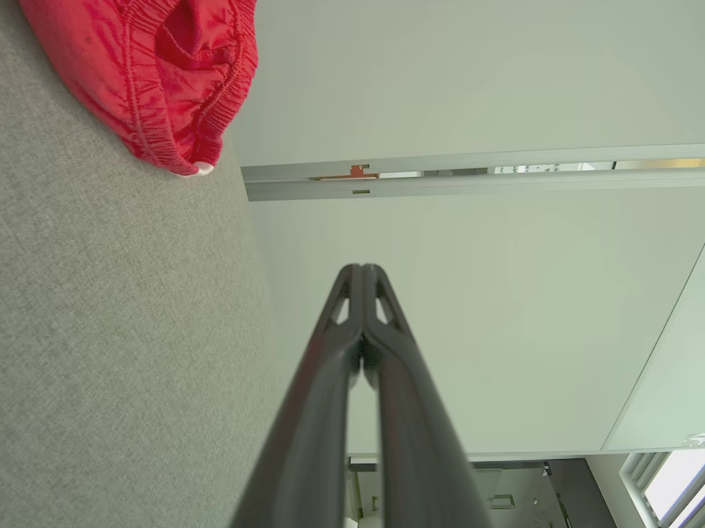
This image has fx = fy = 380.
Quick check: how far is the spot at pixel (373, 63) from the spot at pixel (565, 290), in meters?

0.653

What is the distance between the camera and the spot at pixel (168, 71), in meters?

0.193

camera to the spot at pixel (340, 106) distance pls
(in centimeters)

66.3

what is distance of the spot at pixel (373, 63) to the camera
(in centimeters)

62.4

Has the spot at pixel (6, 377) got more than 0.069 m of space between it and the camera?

yes

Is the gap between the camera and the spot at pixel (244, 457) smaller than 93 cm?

yes

